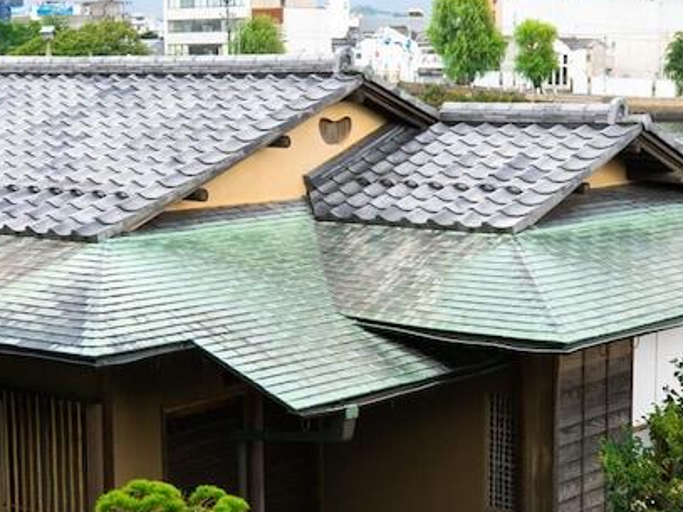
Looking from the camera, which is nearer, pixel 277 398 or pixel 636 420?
pixel 277 398

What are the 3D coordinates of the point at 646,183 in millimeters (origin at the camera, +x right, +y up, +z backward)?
(3580, 844, -16669)

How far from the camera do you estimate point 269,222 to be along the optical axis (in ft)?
47.3

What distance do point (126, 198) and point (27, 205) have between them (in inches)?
44.5

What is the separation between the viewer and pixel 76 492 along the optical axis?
1173 cm

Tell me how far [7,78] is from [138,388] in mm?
8023

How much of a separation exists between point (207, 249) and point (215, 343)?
1.81 m

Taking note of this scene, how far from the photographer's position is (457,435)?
43.6 ft

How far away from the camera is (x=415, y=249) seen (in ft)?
45.2

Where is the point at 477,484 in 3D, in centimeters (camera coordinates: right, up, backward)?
(127, -213, -1320)

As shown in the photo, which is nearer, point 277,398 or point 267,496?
point 277,398

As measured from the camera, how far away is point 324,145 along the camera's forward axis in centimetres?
1559

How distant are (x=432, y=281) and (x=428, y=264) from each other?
34 centimetres

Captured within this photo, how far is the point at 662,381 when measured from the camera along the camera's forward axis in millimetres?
14264

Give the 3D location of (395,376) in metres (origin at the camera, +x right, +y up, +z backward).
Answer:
(0.46, -1.03, -12.07)

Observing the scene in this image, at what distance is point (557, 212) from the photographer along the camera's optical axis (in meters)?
14.6

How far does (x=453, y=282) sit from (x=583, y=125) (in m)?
3.13

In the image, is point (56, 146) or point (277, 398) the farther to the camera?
point (56, 146)

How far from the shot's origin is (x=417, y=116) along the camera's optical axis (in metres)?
16.1

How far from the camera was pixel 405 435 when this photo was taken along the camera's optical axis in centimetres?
1370

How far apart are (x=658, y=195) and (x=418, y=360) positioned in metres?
5.17
